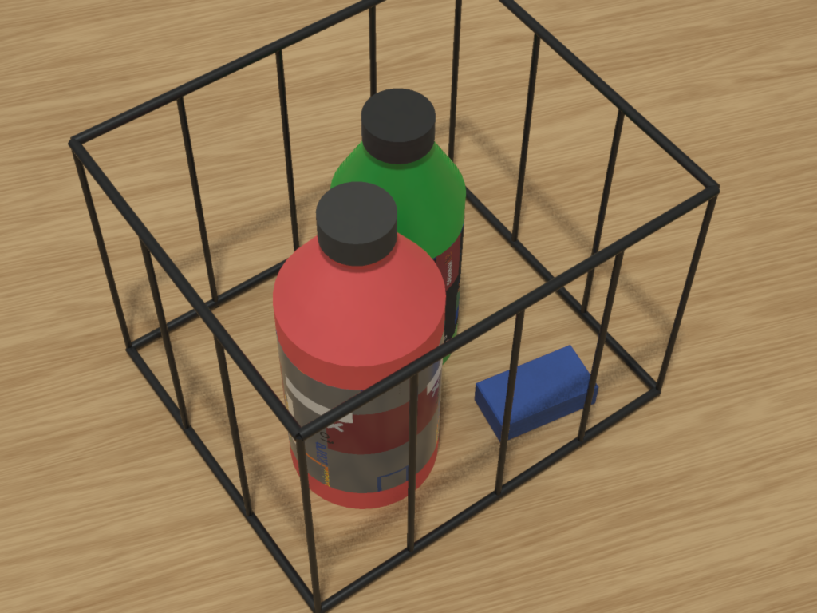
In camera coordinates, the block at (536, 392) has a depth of 63.7 centimeters.
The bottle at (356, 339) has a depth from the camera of 52.1 centimeters.
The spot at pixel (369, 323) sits 51.9 centimeters from the camera.
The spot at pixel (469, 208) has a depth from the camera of 72.3 centimeters.
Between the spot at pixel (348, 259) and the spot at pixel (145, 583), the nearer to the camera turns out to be the spot at pixel (348, 259).
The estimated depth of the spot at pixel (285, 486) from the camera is 62.4 centimeters.
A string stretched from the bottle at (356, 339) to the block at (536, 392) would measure 14.3 centimeters.
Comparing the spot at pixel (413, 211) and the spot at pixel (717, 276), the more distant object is the spot at pixel (717, 276).
